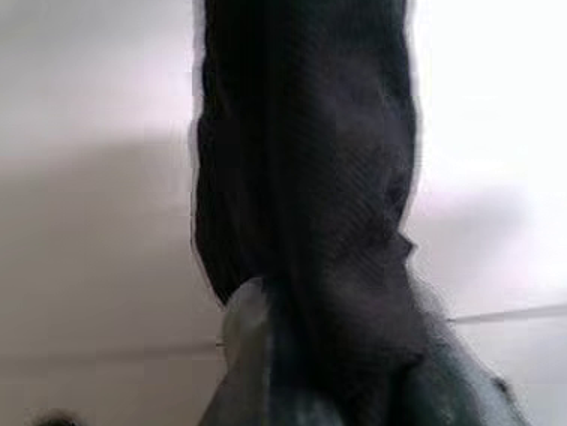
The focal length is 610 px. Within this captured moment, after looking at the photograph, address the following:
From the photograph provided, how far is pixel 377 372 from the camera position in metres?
0.061

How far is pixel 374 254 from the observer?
0.072 m

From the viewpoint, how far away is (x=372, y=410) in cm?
6.0

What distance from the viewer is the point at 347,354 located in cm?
6.2

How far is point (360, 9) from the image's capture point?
0.081 m

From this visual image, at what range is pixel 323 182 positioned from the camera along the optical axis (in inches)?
2.86

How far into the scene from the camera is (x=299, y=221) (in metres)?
0.072

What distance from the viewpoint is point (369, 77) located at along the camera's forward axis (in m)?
0.081

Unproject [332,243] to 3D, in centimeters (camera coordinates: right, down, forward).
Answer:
(0.6, 0.4, 7.0)

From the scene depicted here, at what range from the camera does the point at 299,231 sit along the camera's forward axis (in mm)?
71
